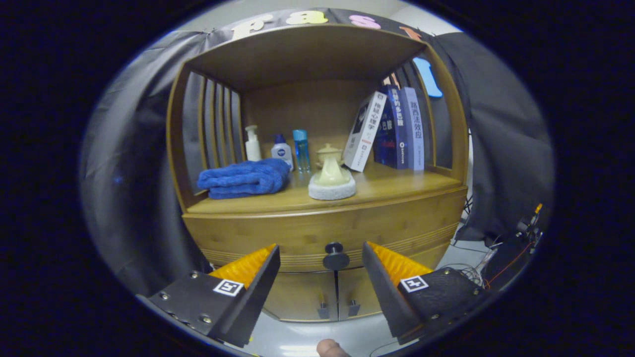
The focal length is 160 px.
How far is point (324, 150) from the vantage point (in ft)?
1.502

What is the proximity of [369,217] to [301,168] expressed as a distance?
0.318 metres

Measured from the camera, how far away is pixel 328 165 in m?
0.246

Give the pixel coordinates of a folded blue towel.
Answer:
(245,178)

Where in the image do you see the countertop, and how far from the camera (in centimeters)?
(397, 191), 24.4 centimeters

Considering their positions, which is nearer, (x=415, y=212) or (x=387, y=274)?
(x=387, y=274)

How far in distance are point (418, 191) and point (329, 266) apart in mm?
194

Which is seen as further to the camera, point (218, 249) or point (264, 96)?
point (264, 96)

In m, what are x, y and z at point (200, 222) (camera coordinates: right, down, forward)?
(-0.206, 0.073, 0.216)

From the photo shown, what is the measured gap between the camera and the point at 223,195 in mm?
275

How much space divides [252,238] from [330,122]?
479 millimetres

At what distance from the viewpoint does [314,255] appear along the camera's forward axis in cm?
23.7

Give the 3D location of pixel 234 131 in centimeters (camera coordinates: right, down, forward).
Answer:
(-27.9, -20.1, 44.9)

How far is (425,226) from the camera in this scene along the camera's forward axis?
0.232 meters

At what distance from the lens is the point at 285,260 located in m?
0.239

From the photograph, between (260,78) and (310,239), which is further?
(260,78)

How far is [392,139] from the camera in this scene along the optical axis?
1.278 ft

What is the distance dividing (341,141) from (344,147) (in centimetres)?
2.6

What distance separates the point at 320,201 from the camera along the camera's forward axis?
23.1 cm
